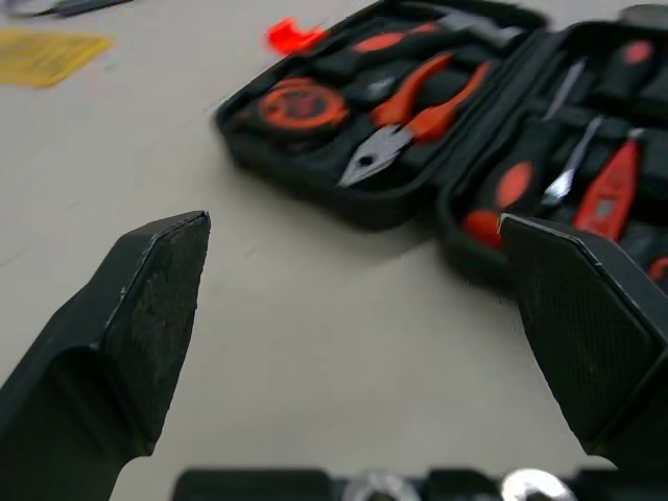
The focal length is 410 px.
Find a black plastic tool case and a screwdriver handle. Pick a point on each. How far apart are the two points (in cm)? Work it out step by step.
Black plastic tool case: pixel (601, 359), depth ~ 6.3 cm
Screwdriver handle: pixel (514, 183), depth ~ 22.0 cm
Difference across the image ~ 7.6 cm
Depth difference = 22.0 - 6.3 = 15.7 cm
Distance = sqrt(difference across the image**2 + depth difference**2) = sqrt(7.6**2 + 15.7**2) = 17.4 cm
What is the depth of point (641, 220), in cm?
20.9
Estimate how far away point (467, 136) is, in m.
0.244
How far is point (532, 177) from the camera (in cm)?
22.3
